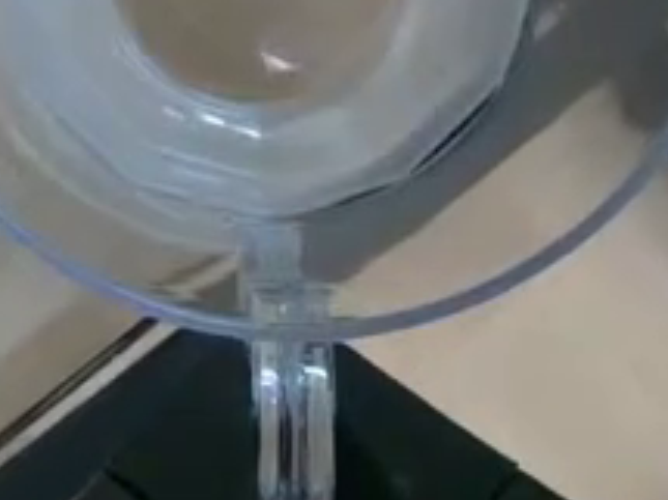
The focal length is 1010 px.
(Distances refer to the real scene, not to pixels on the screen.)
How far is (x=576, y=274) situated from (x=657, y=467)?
77 millimetres

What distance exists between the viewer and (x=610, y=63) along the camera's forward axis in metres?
0.16

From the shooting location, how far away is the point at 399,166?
16.0 centimetres

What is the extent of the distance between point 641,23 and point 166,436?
11.3 cm

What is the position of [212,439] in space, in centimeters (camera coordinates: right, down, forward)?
(-1.0, 1.5, 7.9)

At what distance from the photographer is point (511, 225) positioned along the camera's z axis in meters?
0.16

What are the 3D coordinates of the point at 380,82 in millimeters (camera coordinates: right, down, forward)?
(7, -26, 157)

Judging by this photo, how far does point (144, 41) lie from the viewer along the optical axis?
0.517 ft

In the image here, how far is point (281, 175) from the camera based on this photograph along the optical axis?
0.16 metres

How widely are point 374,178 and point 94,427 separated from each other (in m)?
0.06

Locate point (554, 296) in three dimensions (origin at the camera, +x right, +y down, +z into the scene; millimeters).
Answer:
(71, 15, 342)

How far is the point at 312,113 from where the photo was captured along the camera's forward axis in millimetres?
157

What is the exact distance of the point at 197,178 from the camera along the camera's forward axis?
0.16m

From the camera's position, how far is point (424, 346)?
0.34m

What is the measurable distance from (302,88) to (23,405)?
0.07 meters

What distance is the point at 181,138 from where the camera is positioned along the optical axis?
6.21 inches
